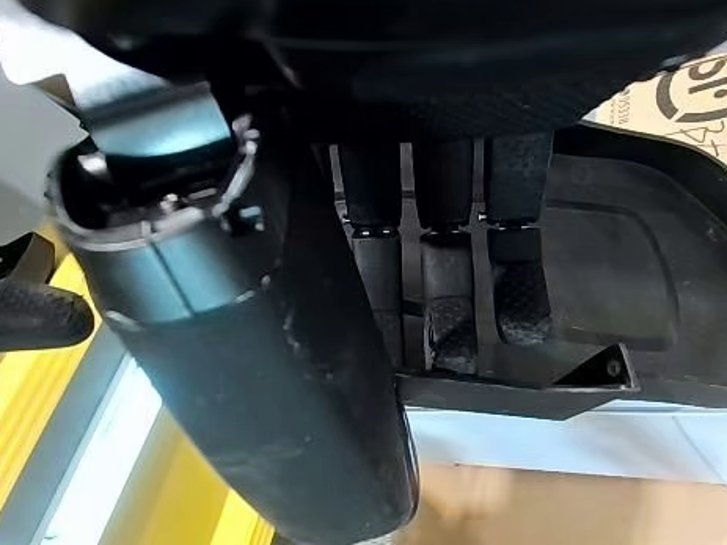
**Question:** Find the depth of the point at column 134, row 352.
**Answer:** approximately 5.8 centimeters

**Question:** Checking: how far is the point at column 440, row 498 from my camera right now?
**Answer:** approximately 63.4 centimeters

**Question:** the depth at the point at column 10, row 13?
**Answer:** approximately 5.3 centimeters

**Question:** Give me the range from the camera to the point at column 306, row 267.
**Answer:** approximately 5.8 centimeters

